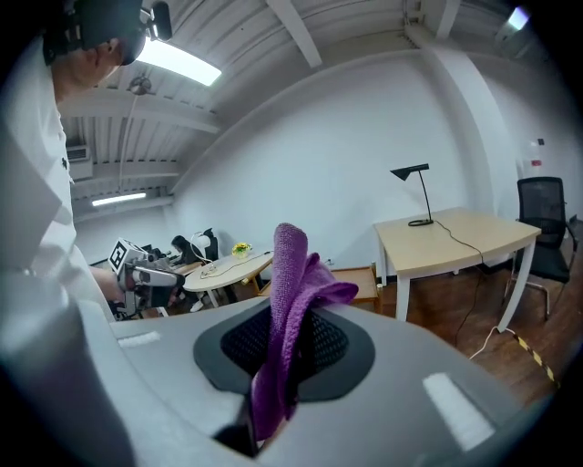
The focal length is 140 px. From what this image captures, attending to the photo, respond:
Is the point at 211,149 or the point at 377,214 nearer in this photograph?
the point at 377,214

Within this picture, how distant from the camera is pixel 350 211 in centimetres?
135.4

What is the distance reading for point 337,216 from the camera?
56.20 inches

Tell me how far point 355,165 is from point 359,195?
30.6 centimetres

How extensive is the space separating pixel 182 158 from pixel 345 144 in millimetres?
3045

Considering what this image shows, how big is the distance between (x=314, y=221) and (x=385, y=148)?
106.1cm

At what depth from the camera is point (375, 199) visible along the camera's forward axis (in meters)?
1.210

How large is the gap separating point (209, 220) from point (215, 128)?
1.539 m

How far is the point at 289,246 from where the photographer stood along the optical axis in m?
0.100

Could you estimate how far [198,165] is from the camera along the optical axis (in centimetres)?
212.1

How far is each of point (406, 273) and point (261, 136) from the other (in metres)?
1.956

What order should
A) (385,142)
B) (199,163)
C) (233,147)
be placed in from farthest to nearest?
(199,163) → (233,147) → (385,142)

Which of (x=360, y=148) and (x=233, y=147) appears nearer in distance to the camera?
(x=360, y=148)

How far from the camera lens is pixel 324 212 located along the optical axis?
1479mm

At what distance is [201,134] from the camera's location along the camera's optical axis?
185.0 cm

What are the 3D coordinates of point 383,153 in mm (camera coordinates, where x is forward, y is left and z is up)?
(1073, -877, 739)

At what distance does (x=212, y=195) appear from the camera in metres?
2.110

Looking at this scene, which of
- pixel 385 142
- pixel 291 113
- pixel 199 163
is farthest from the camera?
pixel 199 163

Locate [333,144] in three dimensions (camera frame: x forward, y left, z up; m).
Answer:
(1.260, -0.430, 0.896)

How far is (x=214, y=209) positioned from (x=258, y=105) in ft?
5.681

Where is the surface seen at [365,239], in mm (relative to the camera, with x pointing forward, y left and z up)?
(1333, -765, -91)

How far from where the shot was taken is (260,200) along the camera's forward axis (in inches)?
69.36
